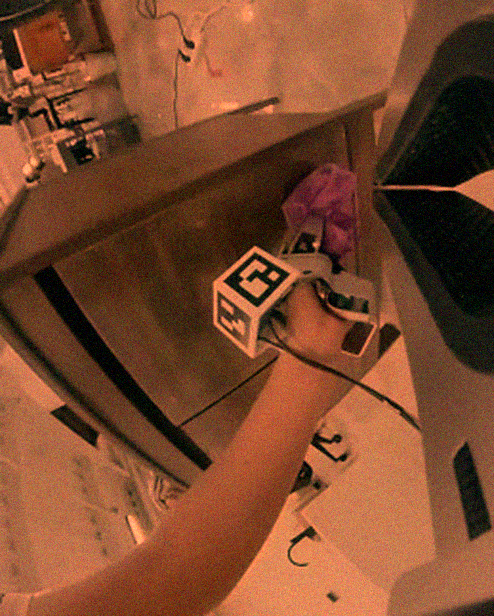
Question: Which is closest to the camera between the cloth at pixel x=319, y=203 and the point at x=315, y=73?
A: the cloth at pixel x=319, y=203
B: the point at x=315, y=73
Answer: A

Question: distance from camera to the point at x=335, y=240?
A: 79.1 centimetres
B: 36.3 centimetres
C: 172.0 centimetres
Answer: B

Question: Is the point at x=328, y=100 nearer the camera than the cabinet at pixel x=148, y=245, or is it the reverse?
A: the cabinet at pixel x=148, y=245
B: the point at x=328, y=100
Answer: A

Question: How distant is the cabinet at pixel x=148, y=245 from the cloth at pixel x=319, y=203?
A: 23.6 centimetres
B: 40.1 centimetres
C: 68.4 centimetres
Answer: A

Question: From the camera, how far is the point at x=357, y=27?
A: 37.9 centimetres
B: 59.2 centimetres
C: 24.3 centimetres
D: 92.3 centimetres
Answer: A

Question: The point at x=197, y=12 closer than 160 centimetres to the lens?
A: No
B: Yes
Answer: B

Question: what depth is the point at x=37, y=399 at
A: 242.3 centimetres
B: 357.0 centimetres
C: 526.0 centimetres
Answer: B

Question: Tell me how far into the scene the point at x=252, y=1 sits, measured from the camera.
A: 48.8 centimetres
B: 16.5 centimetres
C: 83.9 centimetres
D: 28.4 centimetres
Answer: A

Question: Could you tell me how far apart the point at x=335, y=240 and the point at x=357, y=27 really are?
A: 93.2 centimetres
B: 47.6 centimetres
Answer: B

